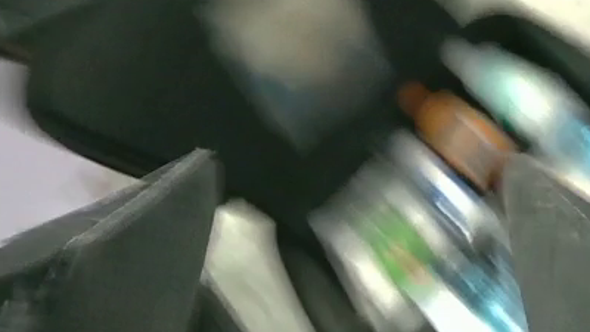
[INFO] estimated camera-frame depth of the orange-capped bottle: 42.5 cm
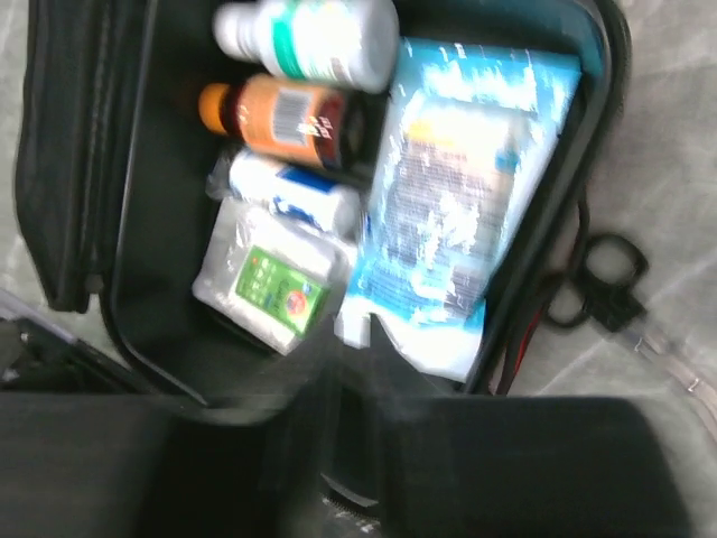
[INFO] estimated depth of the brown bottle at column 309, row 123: 22.8 cm
